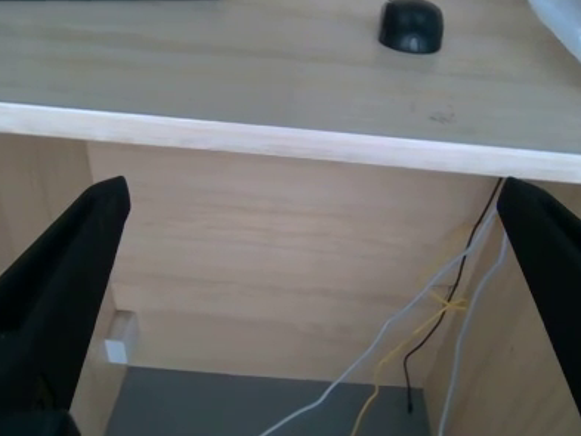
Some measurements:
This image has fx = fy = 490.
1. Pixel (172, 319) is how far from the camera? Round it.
104 centimeters
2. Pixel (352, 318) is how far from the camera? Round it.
101 centimeters
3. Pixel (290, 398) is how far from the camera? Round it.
109 centimeters
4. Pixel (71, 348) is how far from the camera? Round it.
10 centimeters
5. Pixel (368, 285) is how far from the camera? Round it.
94 centimeters
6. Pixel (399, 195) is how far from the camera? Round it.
81 centimeters
